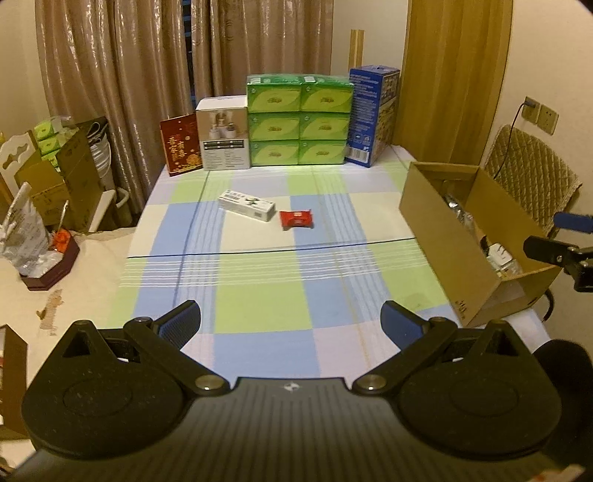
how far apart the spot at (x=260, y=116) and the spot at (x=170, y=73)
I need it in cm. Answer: 89.2
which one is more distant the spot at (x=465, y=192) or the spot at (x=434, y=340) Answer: spot at (x=465, y=192)
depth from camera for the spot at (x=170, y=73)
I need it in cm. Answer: 108.4
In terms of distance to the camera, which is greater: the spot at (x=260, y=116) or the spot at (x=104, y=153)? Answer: spot at (x=104, y=153)
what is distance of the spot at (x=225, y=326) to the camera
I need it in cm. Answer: 41.6
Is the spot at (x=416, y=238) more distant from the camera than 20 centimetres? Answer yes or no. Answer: Yes
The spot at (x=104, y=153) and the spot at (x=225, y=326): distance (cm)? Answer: 130.3
